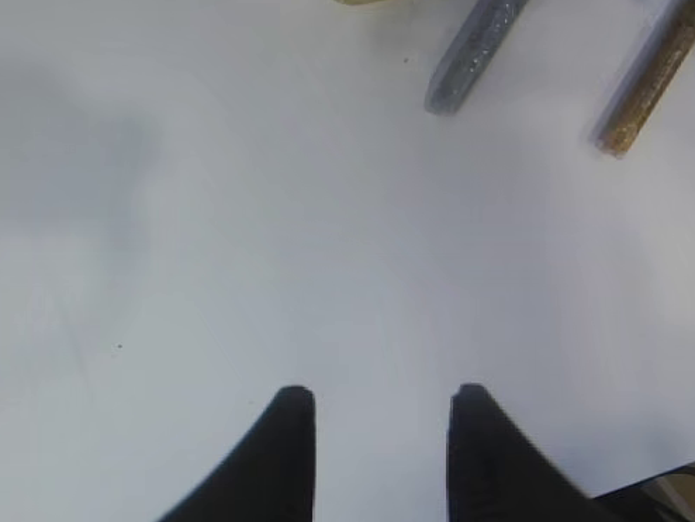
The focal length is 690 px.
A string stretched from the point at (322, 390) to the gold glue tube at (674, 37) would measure 23.7 cm.
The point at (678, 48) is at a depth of 32.9 cm.
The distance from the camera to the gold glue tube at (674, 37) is 33.0 cm.
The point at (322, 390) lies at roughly 31.2 cm from the camera.
